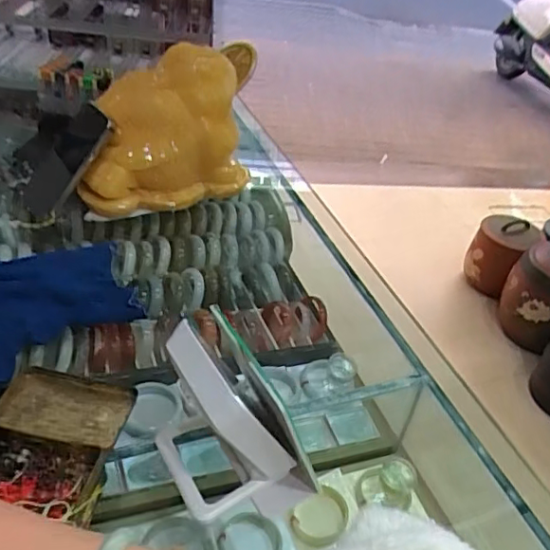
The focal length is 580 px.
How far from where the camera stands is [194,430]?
1.753 feet

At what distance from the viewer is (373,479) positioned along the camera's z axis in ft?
2.070

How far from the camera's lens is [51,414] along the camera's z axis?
0.506m

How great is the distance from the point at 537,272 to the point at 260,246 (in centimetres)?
129.3

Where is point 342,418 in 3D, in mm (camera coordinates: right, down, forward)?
(84, 177, 713)

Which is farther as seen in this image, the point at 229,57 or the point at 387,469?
the point at 229,57

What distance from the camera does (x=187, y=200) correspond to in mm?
811

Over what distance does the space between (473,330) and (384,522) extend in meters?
1.710

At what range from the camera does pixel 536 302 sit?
1.811 metres

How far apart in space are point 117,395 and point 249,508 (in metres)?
0.178

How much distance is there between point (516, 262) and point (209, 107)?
148.6 centimetres

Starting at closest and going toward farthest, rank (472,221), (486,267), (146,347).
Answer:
(146,347)
(486,267)
(472,221)

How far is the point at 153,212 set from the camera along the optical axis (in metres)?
0.846

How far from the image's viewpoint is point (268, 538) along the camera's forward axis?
0.571m

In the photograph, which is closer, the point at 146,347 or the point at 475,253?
the point at 146,347

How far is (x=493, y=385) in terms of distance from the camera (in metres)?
1.909

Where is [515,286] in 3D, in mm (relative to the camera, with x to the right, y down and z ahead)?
(803, 40, 1929)

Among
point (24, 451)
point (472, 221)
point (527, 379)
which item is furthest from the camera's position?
point (472, 221)

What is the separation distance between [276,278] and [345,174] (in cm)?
215.2

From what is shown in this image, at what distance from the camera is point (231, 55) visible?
0.799m

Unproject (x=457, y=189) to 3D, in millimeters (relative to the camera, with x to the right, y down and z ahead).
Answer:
(854, -401, 2700)

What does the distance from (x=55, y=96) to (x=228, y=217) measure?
1.073 ft

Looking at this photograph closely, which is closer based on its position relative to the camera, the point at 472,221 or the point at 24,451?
the point at 24,451
